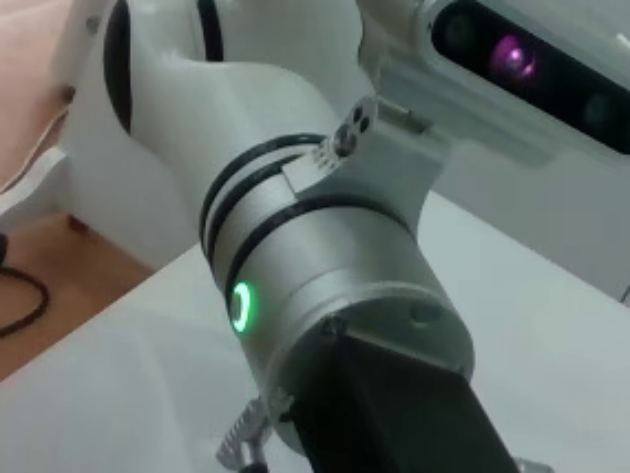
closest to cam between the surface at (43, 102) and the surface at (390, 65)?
I'd say the surface at (390, 65).
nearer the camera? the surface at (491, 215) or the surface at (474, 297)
The closer one is the surface at (474, 297).
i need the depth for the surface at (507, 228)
143.3 cm from the camera.
